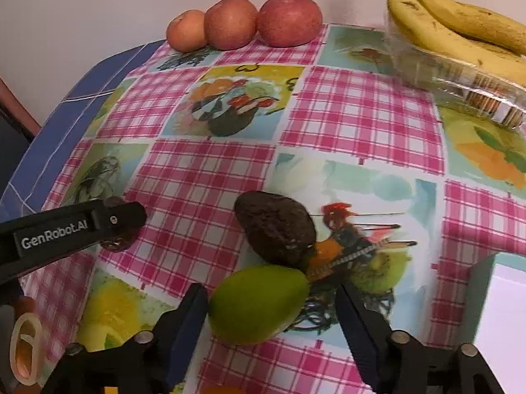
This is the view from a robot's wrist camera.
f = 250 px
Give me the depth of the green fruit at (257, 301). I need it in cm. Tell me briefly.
Relative to the camera, the green fruit at (257, 301) sits at a depth of 11.0 cm.
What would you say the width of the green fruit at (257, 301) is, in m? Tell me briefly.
The green fruit at (257, 301) is roughly 0.036 m across.
